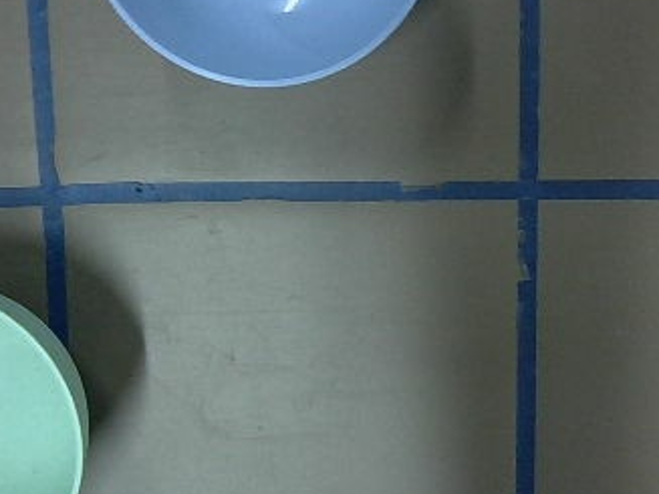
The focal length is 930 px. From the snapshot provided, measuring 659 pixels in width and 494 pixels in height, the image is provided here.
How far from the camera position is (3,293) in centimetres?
48.5

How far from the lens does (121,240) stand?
1.568 ft

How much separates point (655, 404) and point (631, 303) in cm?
5.5

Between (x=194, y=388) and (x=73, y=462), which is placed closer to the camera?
(x=73, y=462)

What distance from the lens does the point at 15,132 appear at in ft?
1.541

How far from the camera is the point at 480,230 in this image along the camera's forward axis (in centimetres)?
47.1

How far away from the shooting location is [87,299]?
0.484 metres

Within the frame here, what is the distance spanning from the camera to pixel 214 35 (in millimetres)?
421

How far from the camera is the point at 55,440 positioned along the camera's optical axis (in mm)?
477

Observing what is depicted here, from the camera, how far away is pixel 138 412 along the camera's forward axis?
19.43 inches

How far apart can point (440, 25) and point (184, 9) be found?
0.125 m

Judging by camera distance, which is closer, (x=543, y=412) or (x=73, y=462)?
(x=73, y=462)

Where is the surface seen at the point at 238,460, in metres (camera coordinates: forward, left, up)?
(0.497, 0.047, -0.112)

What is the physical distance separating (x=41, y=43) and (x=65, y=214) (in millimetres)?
86

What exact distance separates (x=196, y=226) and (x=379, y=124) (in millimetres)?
106

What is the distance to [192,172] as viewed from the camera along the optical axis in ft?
1.544

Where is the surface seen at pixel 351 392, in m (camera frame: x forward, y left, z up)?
(0.488, -0.012, -0.075)

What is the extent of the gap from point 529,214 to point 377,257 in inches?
3.12

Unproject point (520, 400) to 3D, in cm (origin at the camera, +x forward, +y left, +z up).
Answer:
(48.6, -9.9, -7.9)

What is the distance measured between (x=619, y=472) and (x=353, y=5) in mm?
277

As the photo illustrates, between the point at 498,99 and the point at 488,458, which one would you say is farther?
the point at 488,458
